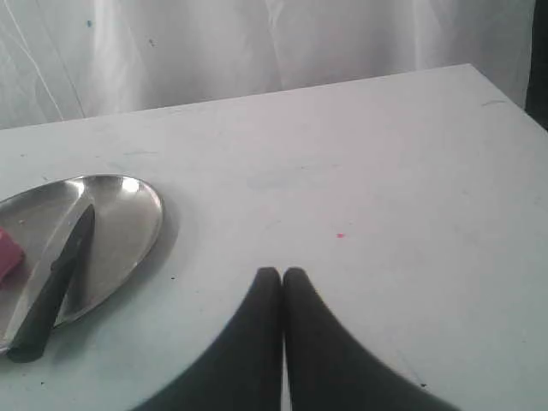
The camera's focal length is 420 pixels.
Input: Check whether the black knife at pixel x=53, y=283 sits less than 13 cm away from the jaw tips. (Y/N)
Output: N.
